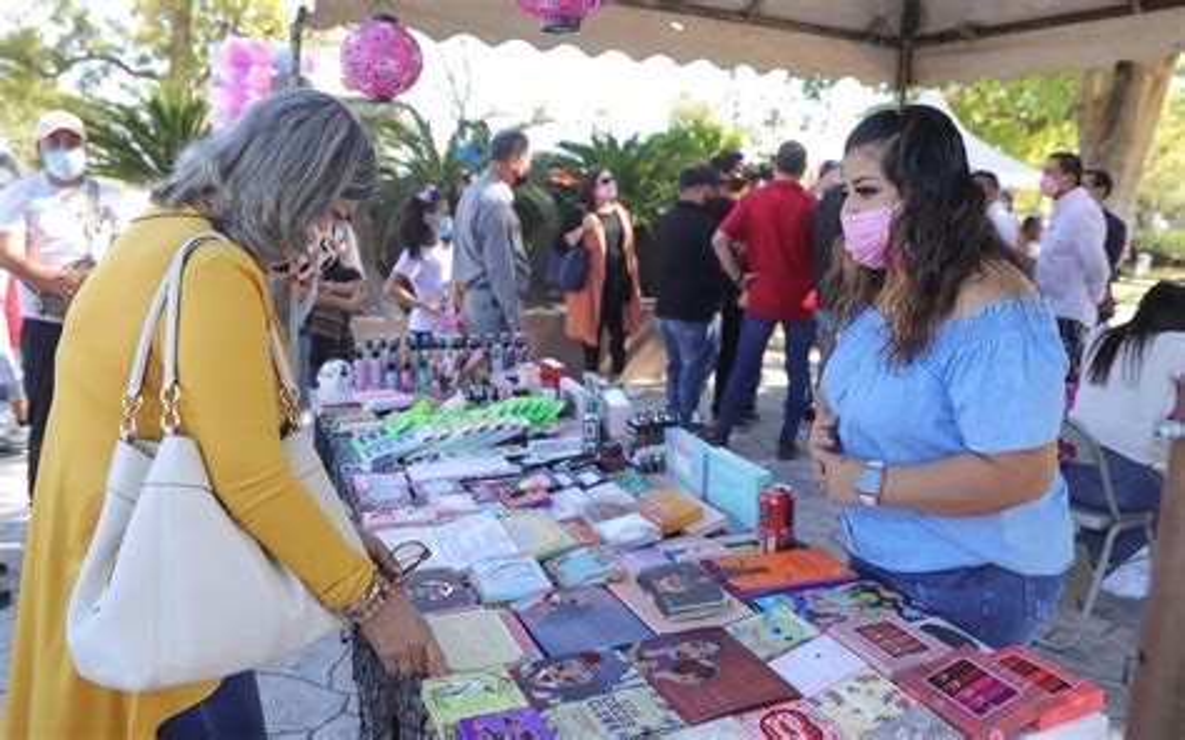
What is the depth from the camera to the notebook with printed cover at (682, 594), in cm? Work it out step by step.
Opposite edges: (636, 576), (728, 604)
Real size across the line of sight ≈ 17.1 cm
Size in pixels = √((728 − 636)² + (604 − 576)²) = 96 px
Focal length ≈ 890 px
Distance = focal length × real size / size in pixels = 890 × 17.1 / 96 = 158.5 cm
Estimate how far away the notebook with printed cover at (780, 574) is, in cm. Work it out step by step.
Opposite edges: (706, 561), (855, 576)
Real size across the line of sight ≈ 28.6 cm
Size in pixels = √((855 − 706)² + (576 − 561)²) = 150 px
Distance = focal length × real size / size in pixels = 890 × 28.6 / 150 = 169.7 cm
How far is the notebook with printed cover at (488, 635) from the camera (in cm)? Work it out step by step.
Opposite edges: (425, 617), (539, 656)
Real size across the line of sight ≈ 19.7 cm
Size in pixels = √((539 − 425)² + (656 − 617)²) = 120 px
Distance = focal length × real size / size in pixels = 890 × 19.7 / 120 = 146.1 cm
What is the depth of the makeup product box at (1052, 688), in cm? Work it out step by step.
Opposite edges: (1014, 647), (1057, 726)
Real size across the line of sight ≈ 12.3 cm
Size in pixels = √((1057 − 1014)² + (726 − 647)²) = 90 px
Distance = focal length × real size / size in pixels = 890 × 12.3 / 90 = 121.6 cm
